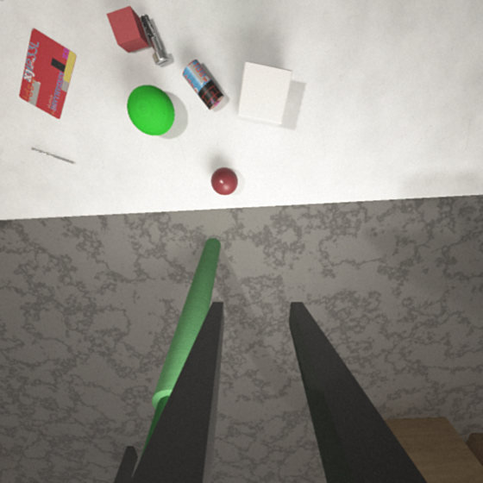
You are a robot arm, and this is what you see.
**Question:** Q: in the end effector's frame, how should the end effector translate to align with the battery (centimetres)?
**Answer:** 5.5 cm to the left / 15.3 cm up

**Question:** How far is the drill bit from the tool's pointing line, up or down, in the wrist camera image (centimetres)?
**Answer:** 6.9 cm up

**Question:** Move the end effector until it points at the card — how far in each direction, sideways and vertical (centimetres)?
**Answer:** 26.0 cm to the left / 17.0 cm up

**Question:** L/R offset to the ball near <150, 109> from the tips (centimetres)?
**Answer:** 11.4 cm to the left

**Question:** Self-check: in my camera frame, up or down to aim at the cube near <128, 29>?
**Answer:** up

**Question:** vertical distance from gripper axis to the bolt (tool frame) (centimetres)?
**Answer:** 18.5 cm up

